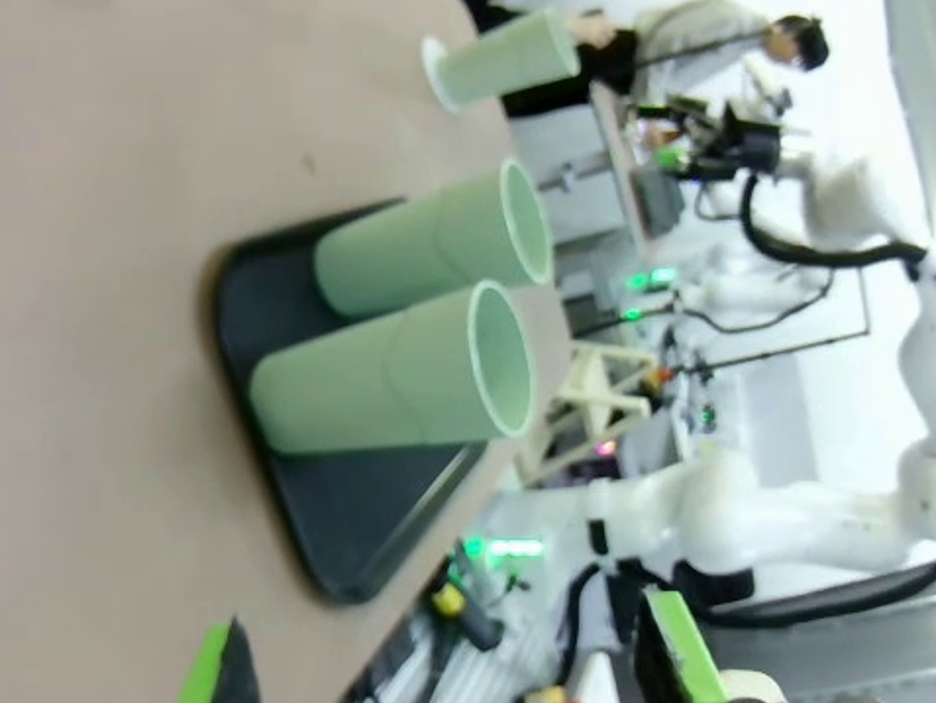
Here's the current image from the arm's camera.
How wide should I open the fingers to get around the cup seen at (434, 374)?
About 72 millimeters
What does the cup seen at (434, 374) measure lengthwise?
About 171 millimeters
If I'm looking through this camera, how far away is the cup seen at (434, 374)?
About 367 millimeters
